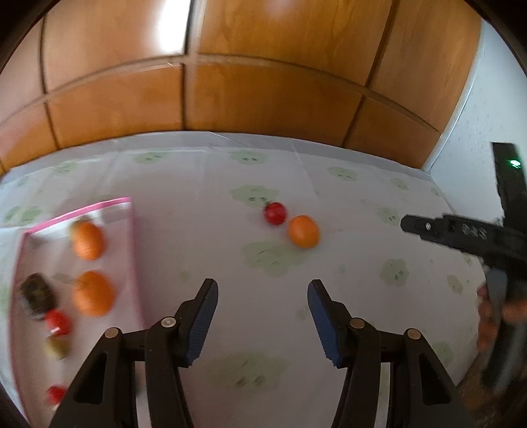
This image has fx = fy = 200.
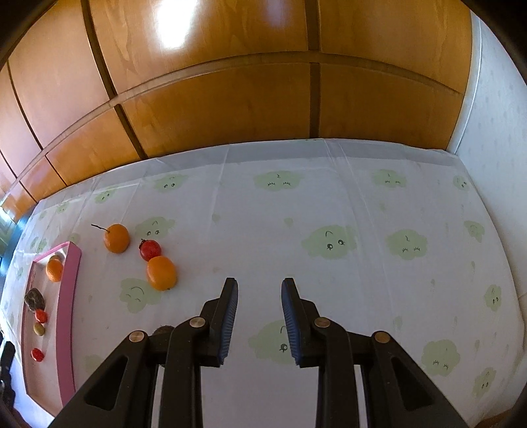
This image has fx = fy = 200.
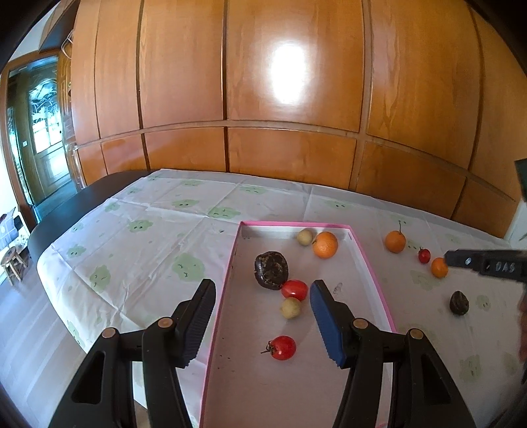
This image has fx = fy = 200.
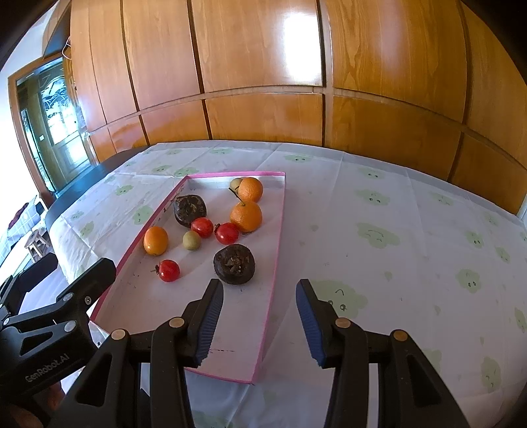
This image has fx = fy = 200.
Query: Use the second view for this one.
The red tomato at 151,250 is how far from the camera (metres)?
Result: ~0.218 metres
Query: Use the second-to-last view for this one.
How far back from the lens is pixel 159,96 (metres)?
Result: ~0.516 metres
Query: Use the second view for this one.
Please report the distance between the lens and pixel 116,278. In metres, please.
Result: ~0.218 metres
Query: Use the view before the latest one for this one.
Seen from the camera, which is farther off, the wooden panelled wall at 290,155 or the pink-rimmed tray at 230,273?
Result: the wooden panelled wall
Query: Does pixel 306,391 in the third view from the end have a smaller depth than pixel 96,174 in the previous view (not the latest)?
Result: yes
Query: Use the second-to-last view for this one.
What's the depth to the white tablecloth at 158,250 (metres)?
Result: ~0.309 metres
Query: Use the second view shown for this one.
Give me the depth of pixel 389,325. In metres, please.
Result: ~0.156 metres
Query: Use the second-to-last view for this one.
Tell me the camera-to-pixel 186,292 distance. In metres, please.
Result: ~0.245 metres
